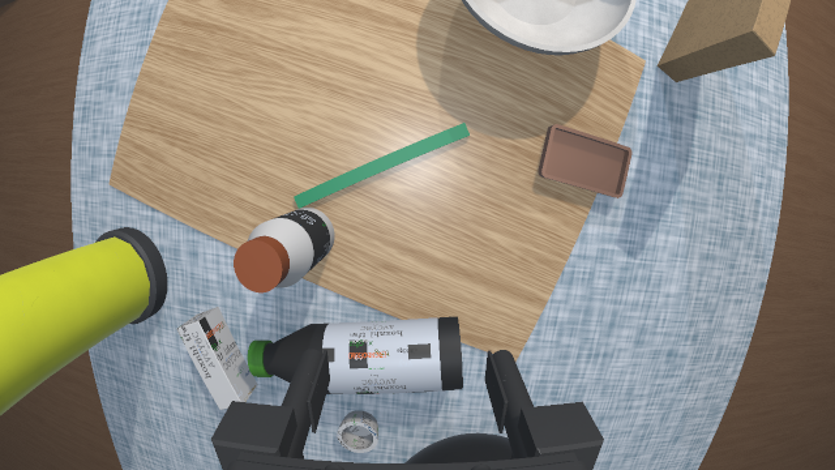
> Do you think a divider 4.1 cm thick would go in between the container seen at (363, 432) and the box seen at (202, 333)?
yes
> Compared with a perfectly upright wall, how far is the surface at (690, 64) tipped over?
around 0°
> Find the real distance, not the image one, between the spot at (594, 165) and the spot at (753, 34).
around 15.7 cm
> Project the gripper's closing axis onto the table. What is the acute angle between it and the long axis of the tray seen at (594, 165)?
around 12°
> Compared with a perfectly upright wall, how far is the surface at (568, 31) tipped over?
around 54°
